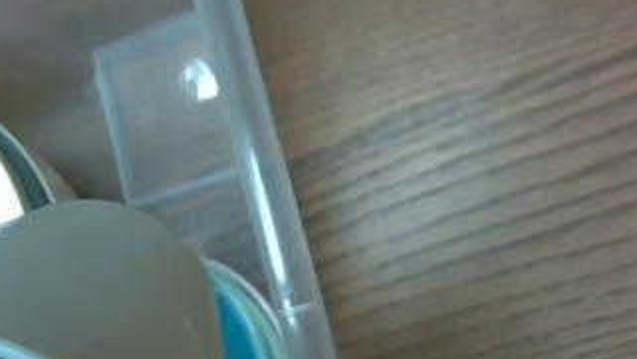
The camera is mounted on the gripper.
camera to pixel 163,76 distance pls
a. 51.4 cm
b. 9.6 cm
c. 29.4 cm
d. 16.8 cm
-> c
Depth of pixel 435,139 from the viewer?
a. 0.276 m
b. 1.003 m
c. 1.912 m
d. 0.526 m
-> a
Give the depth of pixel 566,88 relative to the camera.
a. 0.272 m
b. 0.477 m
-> a
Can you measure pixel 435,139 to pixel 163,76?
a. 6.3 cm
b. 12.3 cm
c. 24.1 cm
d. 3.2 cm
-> b
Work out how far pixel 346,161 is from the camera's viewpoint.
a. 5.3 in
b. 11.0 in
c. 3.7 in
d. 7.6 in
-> b
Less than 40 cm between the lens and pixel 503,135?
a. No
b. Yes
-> b
